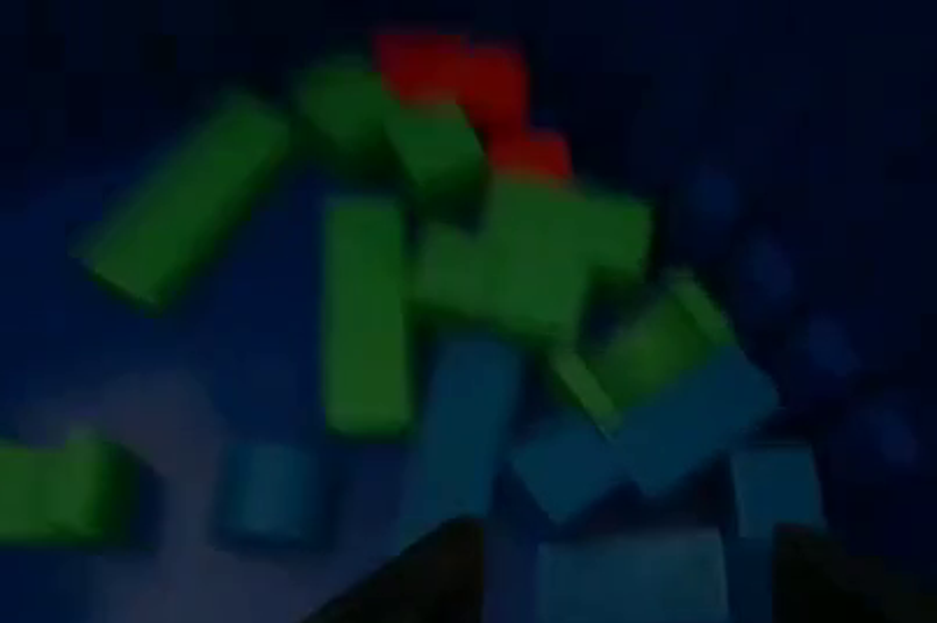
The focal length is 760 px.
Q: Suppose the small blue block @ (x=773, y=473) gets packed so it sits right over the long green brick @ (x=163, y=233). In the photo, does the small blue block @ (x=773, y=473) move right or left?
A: Left.
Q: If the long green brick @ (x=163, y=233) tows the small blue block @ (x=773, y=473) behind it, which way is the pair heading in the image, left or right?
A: Left.
